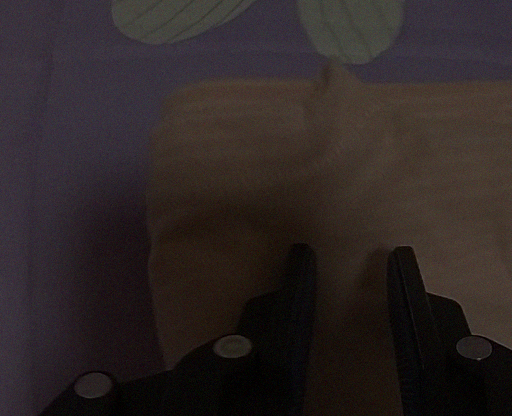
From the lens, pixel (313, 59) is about 17 centimetres away.
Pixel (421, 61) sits 18 centimetres from the camera.
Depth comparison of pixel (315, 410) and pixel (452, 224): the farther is pixel (452, 224).
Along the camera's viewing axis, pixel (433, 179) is 13 centimetres out.
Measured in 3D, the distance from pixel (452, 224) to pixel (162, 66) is 11 centimetres.
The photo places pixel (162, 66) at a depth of 16 centimetres.
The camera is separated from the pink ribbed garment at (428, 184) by 13 centimetres.
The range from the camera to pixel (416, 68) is 18 centimetres.
